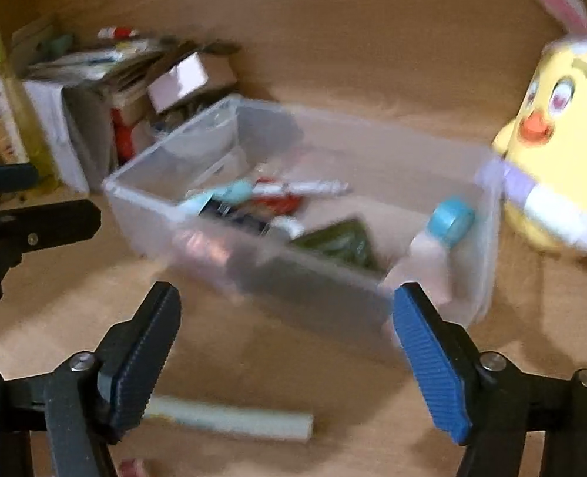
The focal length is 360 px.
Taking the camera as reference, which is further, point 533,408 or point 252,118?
point 252,118

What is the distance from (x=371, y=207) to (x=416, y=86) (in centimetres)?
13.9

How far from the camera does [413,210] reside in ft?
1.029

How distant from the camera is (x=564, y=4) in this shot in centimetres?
19.3

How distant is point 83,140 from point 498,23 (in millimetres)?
435

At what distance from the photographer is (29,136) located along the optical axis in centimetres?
32.6

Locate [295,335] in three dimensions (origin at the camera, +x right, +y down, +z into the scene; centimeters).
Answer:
(0.1, 6.4, 23.5)

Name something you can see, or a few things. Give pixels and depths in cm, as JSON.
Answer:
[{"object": "pale stick", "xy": [232, 421], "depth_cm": 17.7}, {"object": "blue-capped bottle", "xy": [443, 225], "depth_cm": 25.9}]

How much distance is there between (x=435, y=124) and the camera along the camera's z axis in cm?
35.5

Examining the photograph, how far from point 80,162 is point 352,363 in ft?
1.065

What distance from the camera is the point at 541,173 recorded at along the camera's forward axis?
0.211 metres

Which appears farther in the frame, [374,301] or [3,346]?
[3,346]

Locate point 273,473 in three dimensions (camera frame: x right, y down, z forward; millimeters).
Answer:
(-10, 128, 168)

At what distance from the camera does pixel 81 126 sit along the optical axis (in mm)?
316

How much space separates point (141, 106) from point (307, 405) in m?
0.341

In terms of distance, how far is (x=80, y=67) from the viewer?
0.302m

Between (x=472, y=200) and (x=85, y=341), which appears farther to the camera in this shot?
(x=472, y=200)

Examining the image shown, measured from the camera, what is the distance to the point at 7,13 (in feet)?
1.099
